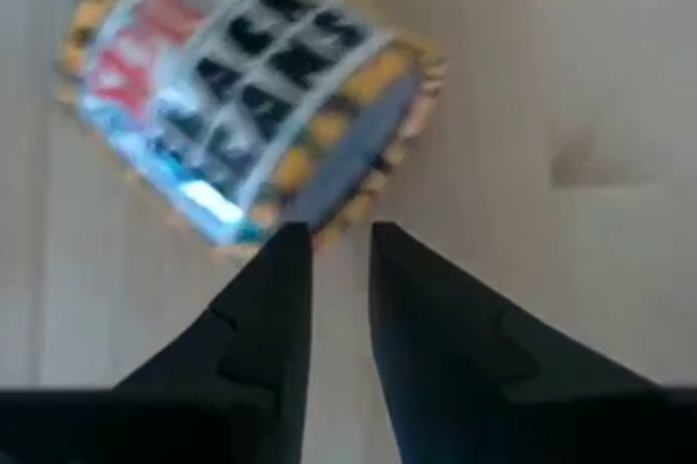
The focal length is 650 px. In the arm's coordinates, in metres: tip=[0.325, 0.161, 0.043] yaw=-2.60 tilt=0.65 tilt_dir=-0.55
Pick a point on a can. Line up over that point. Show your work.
Can: pixel (247, 88)
Spot straight below the gripper: (400, 256)
Gap right in the image ≈ -0.015 m
Gap up in the image ≈ 0.026 m
Image right, in the arm's axes = (cos(yaw), sin(yaw)) = (cos(-2.60), sin(-2.60)) = (-0.857, -0.516)
Image up, in the arm's axes = (-sin(yaw), cos(yaw)) = (0.516, -0.857)
Move = gap right · image right + gap up · image up = -0.015 · (-0.857, -0.516) + 0.026 · (0.516, -0.857) = (0.026, -0.015) m
Target = tip + move = (0.325, 0.161) + (0.026, -0.015) = (0.351, 0.146) m
Distance to move = √(0.026² + (-0.015)²) = 0.030 m
Lined up before the move (within 0.02 m)? 0.030 ≥ 0.02, so no
